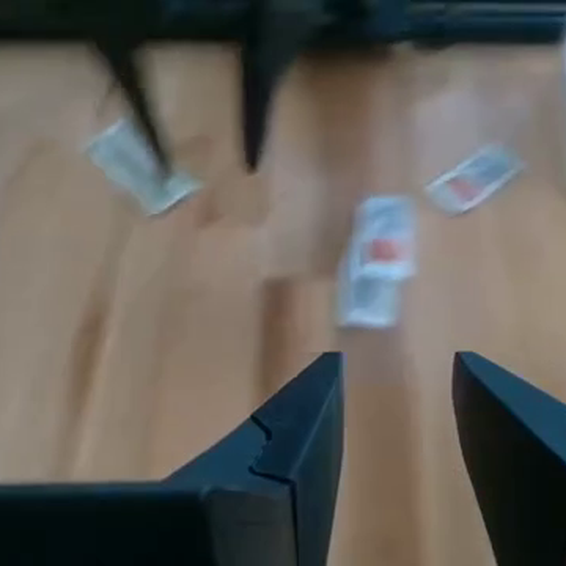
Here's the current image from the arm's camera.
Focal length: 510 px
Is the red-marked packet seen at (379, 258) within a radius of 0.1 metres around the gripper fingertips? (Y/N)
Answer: N
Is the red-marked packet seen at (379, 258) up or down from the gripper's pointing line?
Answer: down
